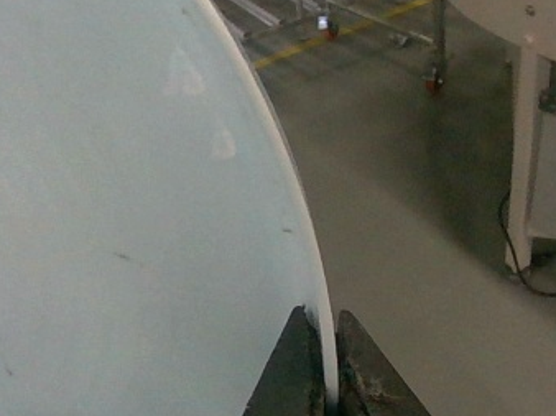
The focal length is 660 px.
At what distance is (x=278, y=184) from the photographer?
91mm

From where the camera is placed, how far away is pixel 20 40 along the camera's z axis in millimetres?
107

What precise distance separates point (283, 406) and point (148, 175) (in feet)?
0.145

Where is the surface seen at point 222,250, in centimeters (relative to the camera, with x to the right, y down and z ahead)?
(-0.9, 0.7, 10.2)

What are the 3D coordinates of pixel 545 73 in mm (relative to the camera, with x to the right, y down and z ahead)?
(531, -270, 1318)

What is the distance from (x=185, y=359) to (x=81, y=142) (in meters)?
0.040

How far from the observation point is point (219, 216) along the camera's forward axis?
0.100 m

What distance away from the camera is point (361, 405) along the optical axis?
0.258ft

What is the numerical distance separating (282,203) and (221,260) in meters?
0.017

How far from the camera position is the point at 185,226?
10.4 cm

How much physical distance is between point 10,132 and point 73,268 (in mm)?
27

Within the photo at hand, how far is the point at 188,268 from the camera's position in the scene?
10.6cm

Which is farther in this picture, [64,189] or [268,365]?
[64,189]

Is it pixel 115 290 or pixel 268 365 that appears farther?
pixel 115 290

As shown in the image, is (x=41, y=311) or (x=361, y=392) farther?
(x=41, y=311)

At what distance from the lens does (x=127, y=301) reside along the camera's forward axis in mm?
115

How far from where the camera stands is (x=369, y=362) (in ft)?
0.277

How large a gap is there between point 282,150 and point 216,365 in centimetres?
4.0

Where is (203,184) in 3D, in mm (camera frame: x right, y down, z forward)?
(-11, -4, 100)

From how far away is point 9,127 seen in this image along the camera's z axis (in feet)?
0.375

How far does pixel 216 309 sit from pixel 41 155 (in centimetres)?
4.1
